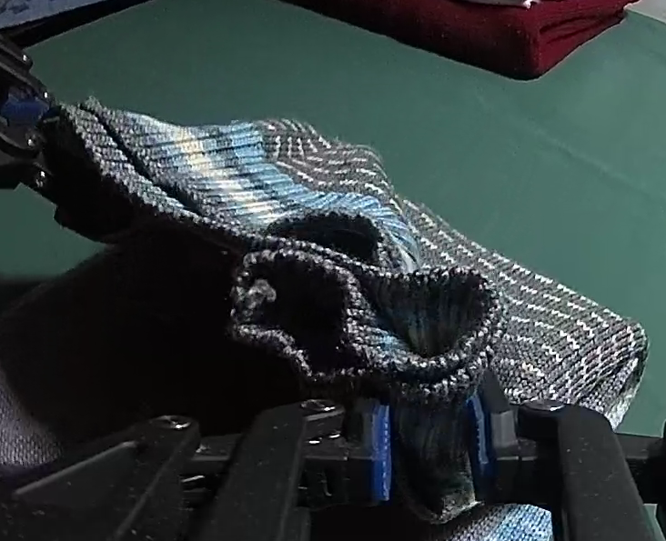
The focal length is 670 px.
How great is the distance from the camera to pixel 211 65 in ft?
1.562

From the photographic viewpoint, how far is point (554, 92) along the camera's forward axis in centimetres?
44.6

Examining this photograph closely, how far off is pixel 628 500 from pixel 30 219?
344 millimetres

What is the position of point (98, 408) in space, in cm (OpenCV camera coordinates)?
(-8.6, 5.1, 23.5)

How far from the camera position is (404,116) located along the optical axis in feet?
1.376

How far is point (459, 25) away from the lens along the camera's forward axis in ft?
1.520

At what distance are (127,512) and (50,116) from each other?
0.191 m

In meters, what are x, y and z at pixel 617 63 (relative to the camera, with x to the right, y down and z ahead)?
(0.223, -0.163, 0.483)

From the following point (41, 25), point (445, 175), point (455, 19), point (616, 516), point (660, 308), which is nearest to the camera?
point (616, 516)

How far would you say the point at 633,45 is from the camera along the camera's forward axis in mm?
510

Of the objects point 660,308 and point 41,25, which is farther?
point 41,25

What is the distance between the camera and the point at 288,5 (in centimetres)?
56.0

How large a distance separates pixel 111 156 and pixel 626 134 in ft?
1.089

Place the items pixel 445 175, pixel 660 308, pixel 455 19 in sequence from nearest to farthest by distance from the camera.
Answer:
pixel 660 308
pixel 445 175
pixel 455 19

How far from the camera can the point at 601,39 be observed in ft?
1.700

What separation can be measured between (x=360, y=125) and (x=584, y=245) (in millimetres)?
160

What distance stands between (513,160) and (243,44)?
24.0 centimetres

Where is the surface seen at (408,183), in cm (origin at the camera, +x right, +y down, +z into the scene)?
(4.1, -4.7, 36.4)

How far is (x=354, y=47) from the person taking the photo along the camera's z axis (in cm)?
49.6

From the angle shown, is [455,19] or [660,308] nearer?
[660,308]

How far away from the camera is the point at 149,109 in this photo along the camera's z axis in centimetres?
42.8

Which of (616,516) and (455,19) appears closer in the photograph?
(616,516)

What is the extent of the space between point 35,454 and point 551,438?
0.640ft
